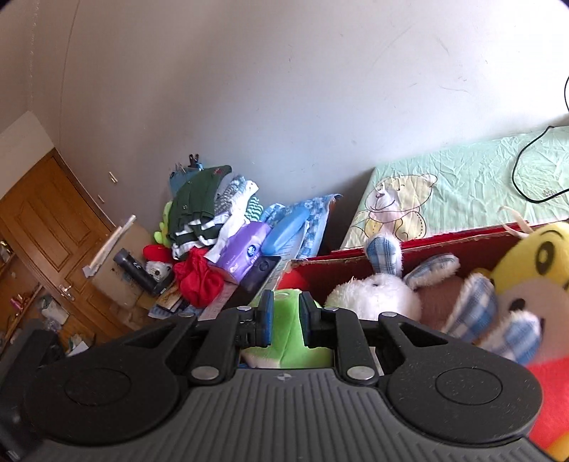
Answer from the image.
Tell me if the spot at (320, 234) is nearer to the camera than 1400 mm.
yes
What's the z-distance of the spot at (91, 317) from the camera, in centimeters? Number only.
178.2
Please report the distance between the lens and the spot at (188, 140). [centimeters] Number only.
88.2
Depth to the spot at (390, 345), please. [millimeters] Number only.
73
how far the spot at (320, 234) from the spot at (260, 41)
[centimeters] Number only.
48.6
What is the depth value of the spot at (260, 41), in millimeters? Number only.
517
